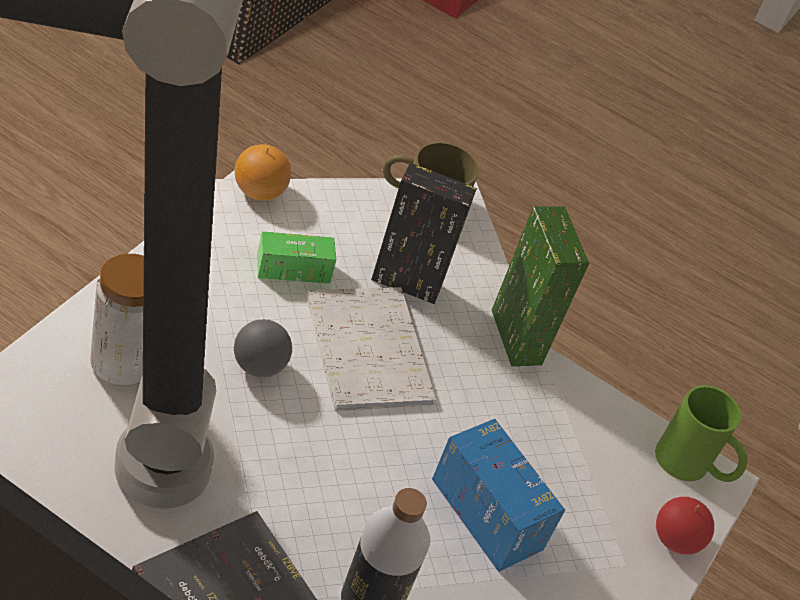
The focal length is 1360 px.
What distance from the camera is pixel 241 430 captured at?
1507mm

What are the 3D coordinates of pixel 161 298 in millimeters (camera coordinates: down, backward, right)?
(-1, -1214, -213)

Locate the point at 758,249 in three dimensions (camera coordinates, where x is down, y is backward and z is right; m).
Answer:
(-0.125, -3.369, 0.888)

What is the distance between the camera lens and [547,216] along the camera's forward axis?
1.579 metres

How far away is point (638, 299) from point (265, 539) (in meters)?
1.928

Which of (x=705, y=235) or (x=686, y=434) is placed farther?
(x=705, y=235)

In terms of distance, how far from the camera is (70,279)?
281.3cm

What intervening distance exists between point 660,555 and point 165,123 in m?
0.780

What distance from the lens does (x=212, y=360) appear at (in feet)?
5.135

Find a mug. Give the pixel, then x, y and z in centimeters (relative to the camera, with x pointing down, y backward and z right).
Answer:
[698,442], at (16.2, -154.9, 34.0)

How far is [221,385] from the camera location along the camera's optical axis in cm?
154.4

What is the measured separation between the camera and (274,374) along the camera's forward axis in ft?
5.059

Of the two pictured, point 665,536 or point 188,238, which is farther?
point 665,536

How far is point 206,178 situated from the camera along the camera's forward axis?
3.688 feet

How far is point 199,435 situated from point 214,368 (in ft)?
0.722

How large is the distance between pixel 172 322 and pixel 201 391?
0.130m

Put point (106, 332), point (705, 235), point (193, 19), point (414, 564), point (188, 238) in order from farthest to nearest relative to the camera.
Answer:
point (705, 235) > point (106, 332) > point (414, 564) > point (188, 238) > point (193, 19)

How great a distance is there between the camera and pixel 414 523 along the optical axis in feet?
4.149
